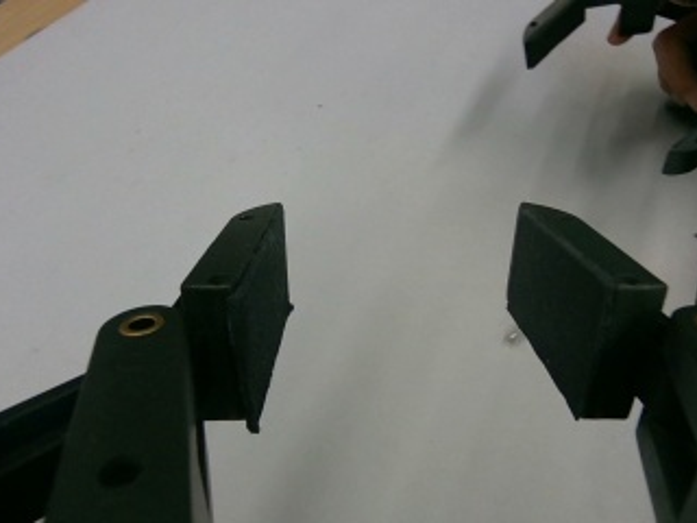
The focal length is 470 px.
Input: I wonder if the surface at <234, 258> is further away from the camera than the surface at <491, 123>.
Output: no
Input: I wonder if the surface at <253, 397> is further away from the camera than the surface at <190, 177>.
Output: no
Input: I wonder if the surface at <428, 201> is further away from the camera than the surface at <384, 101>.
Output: no
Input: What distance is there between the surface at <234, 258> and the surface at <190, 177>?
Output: I'd say 9.5 inches.
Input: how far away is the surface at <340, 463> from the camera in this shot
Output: About 8.4 inches from the camera.
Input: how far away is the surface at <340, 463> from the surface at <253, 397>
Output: It comes to 5.8 inches.
